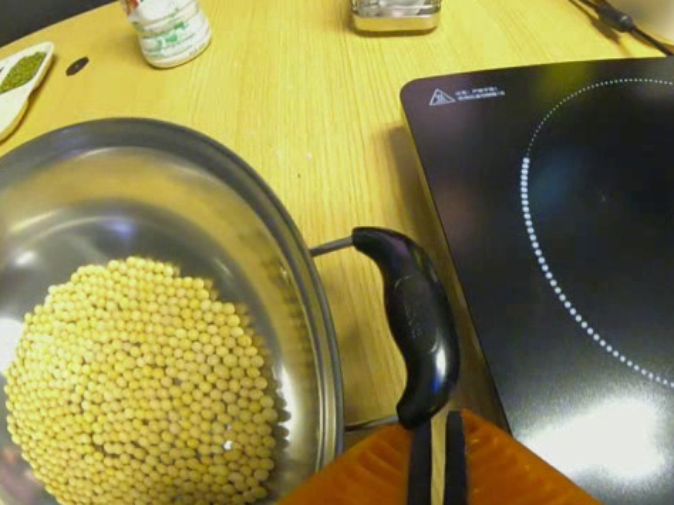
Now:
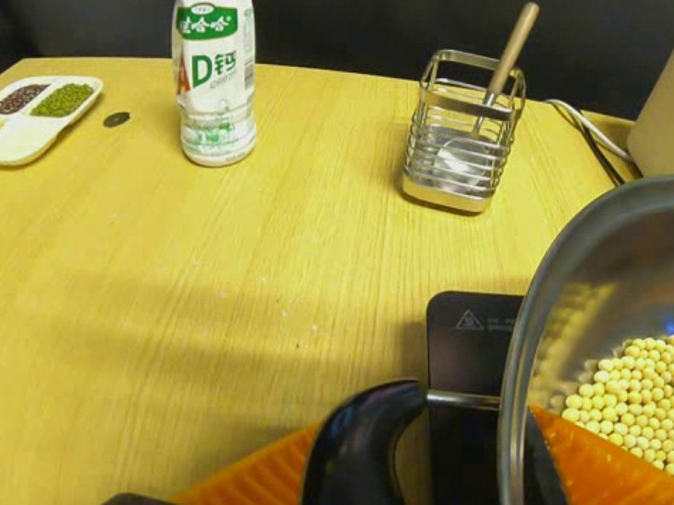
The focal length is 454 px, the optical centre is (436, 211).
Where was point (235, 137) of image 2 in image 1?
[191, 32]
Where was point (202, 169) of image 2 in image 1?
[170, 70]
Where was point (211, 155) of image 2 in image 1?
[174, 55]
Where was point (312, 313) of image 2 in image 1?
[304, 146]
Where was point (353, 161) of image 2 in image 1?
[304, 20]
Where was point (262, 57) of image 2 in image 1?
out of view
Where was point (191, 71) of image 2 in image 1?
out of view
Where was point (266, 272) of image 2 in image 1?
[254, 126]
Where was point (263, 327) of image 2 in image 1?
[265, 169]
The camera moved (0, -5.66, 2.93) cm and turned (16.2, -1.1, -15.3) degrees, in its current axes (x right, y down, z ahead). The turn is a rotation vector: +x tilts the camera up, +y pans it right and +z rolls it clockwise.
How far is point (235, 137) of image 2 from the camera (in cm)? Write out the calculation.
Match in image 1: (191, 32)
Lens distortion: too large to triangulate
Depth ≈ 33.8 cm
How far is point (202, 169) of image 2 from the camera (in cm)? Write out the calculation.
Match in image 1: (170, 70)
Lens distortion: too large to triangulate
Depth ≈ 34.0 cm
